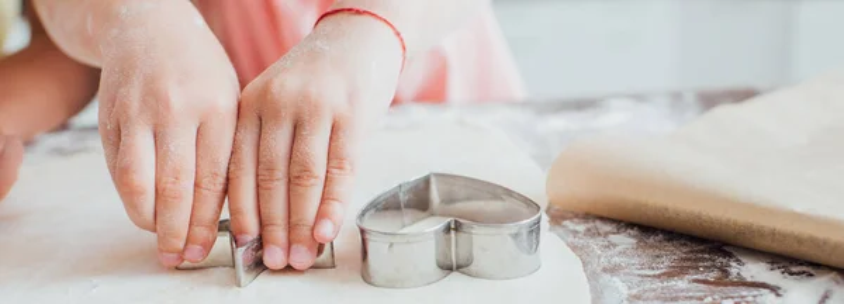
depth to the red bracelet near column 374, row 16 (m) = 0.594
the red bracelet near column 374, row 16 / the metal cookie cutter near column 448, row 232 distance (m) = 0.114
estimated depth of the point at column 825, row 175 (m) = 0.579
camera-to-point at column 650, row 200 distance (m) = 0.580
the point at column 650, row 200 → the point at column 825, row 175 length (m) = 0.075
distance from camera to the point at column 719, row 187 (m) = 0.568
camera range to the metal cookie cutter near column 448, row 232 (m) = 0.533
